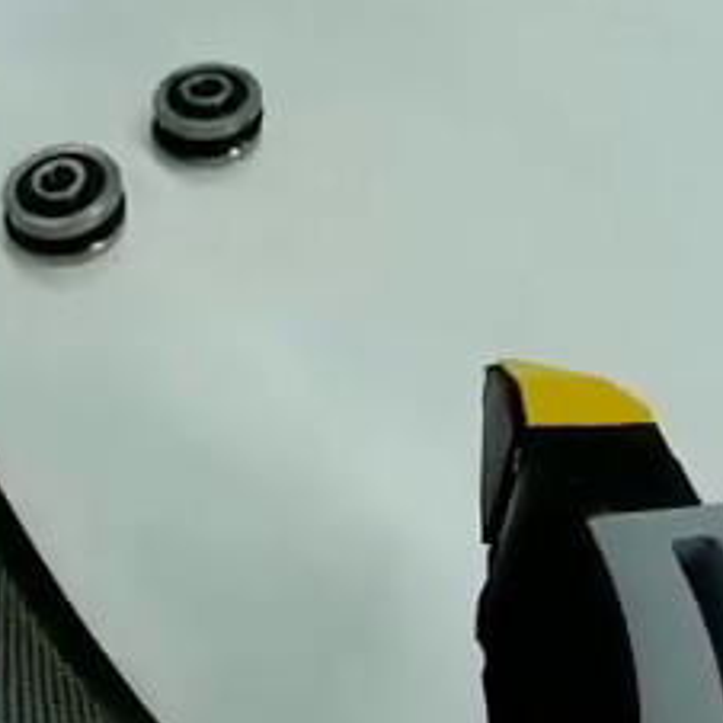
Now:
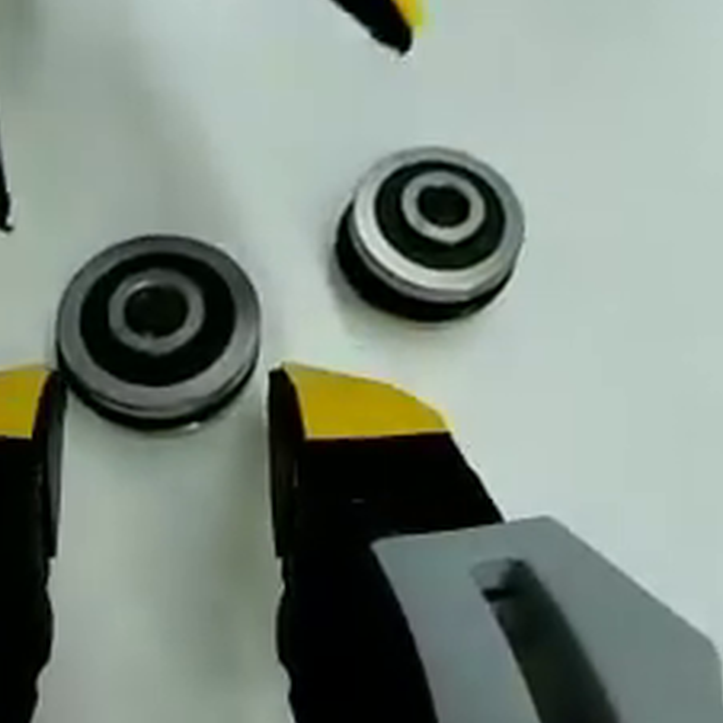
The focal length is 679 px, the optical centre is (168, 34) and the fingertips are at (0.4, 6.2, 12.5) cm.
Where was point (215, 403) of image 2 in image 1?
[106, 219]
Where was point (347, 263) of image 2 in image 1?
[158, 136]
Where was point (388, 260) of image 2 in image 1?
[180, 123]
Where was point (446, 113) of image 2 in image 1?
[203, 48]
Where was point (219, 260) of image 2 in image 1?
[86, 146]
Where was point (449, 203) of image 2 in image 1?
[209, 86]
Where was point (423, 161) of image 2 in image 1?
[190, 72]
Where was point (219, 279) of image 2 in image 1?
[93, 160]
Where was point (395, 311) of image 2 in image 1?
[194, 155]
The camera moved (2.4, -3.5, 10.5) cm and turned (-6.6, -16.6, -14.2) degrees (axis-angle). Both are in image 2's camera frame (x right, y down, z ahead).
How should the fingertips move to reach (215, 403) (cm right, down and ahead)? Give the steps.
In image 1: (106, 219)
Lens distortion: too large to triangulate
Depth by eye ≈ 11.8 cm
Right of the camera ≈ 0.9 cm
Down from the camera ≈ 7.2 cm
From the fingertips = (right, down, depth) - fingertips = (0.9, 7.2, 11.8) - (0.4, 6.2, 12.5) = (0.5, 1.0, -0.7) cm
Between the fingers? yes
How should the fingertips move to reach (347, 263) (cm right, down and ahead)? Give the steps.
In image 1: (158, 136)
Lens distortion: large, but it has little effect on this depth
Without the rotation = (158, 136) rotated by (6.6, 16.6, 14.2) degrees = (341, 79)
Shift in y = 79 - 263 = -184 px
Pixels from centre = 79 - 34 = 45 px
Depth = (focal length · move down - pixels from centre · move ahead) / shift = (679 · (-3.5) - 45 · 10.5) / (-184) = (-2376.5 - 472.5) / (-184) = -2849 / (-184) = 15.5 cm
Right of the camera ≈ 4.3 cm
Down from the camera ≈ 5.6 cm
From the fingertips = (right, down, depth) - fingertips = (4.3, 5.6, 15.5) - (0.4, 6.2, 12.5) = (3.9, -0.6, 3.0) cm
Between the fingers? no
